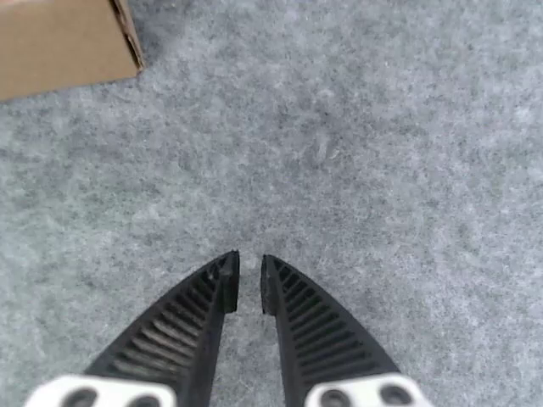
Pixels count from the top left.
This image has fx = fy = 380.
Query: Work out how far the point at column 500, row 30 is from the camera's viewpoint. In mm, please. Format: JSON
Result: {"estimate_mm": 165}
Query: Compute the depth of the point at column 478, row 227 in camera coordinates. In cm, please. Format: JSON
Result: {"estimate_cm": 15.9}
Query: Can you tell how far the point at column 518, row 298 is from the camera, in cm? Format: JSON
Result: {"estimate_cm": 15.9}
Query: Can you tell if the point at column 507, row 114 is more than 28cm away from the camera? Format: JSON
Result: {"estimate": false}
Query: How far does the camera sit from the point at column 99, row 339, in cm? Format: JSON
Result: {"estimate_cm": 13.8}
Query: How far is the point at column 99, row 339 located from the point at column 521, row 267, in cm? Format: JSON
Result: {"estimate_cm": 16.8}
